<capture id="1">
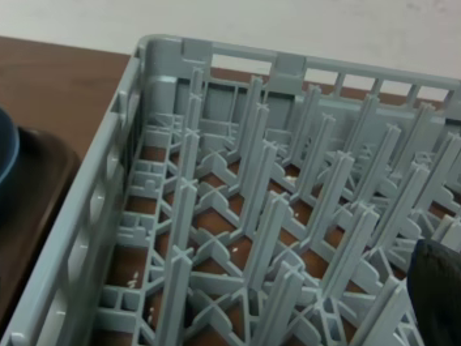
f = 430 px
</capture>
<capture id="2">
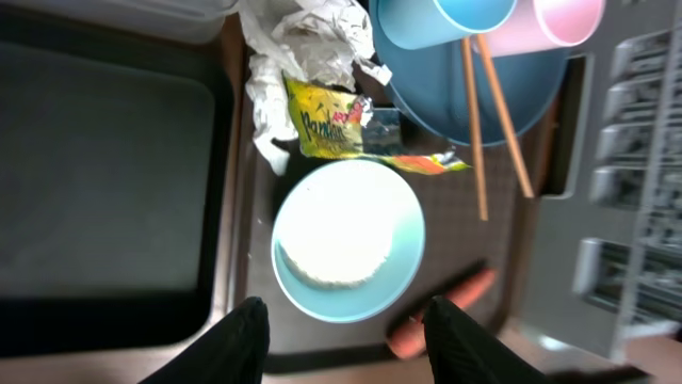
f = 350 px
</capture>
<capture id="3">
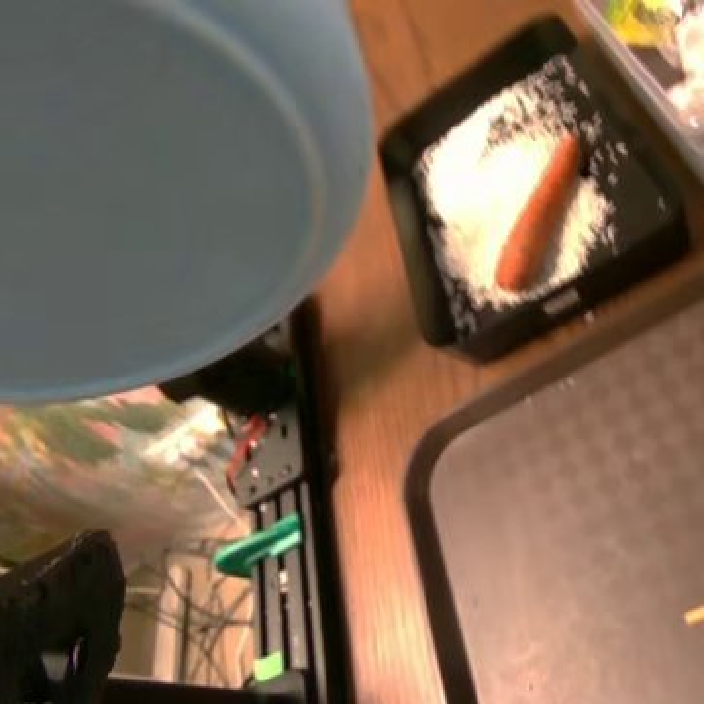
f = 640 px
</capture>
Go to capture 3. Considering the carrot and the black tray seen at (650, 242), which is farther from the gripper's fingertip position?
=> The carrot.
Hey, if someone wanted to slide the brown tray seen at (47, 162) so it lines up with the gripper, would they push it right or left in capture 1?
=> Right.
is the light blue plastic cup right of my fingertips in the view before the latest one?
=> Yes.
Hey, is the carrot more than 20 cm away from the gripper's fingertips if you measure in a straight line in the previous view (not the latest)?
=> Yes.
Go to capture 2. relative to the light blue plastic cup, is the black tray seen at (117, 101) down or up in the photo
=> Down.
